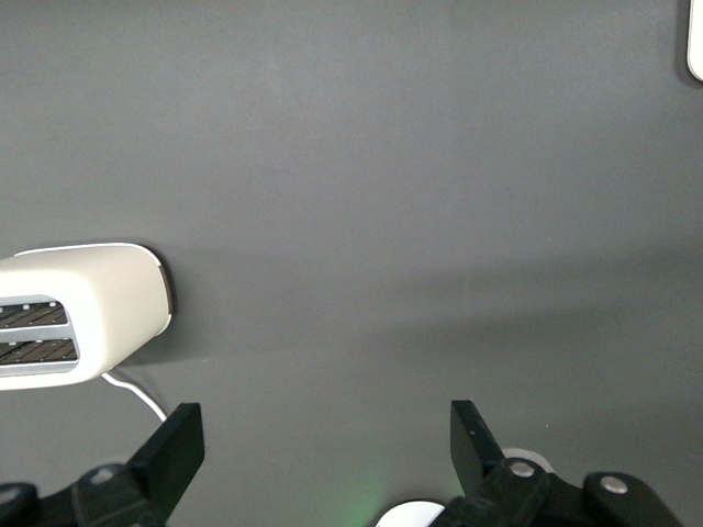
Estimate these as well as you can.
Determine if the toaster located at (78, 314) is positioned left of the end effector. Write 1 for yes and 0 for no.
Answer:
1
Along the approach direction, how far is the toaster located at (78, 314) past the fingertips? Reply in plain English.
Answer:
The approach depth from the fingertips to the toaster located at (78, 314) is about 27.4 cm.
